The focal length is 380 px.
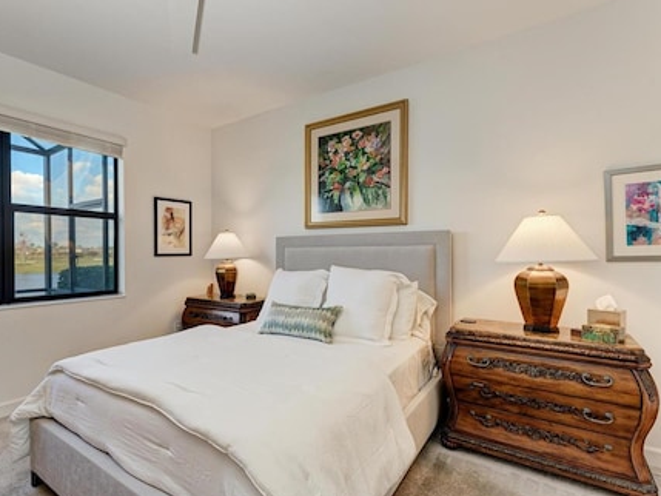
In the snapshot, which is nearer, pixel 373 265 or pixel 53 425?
pixel 53 425

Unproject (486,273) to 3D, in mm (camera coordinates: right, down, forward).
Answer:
(1068, 183, 2819)

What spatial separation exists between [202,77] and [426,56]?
177 centimetres

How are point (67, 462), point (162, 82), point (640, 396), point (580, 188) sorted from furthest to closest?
point (162, 82) > point (580, 188) > point (640, 396) > point (67, 462)

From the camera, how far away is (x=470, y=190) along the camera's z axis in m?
2.88

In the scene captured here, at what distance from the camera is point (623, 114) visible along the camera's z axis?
8.09ft

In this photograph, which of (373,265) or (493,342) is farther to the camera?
(373,265)

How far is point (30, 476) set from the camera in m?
1.81

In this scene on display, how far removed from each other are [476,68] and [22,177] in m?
3.55

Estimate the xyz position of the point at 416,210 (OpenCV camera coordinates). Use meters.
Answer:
(0.65, -0.29, 3.07)

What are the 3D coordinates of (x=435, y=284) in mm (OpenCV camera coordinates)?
(745, 271, 2904)

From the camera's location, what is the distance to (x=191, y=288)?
403 centimetres

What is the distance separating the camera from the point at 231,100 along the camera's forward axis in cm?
352

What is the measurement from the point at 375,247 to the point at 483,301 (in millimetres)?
869

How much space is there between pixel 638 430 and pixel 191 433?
6.78 feet

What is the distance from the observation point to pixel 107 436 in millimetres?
1443

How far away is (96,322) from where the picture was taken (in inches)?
122

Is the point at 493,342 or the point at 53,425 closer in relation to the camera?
the point at 53,425

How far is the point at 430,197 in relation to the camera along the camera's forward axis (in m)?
3.02

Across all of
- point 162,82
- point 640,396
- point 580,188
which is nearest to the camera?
point 640,396

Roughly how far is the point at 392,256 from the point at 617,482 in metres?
1.76

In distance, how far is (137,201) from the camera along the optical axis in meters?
3.45

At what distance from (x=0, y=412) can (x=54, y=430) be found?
146 cm
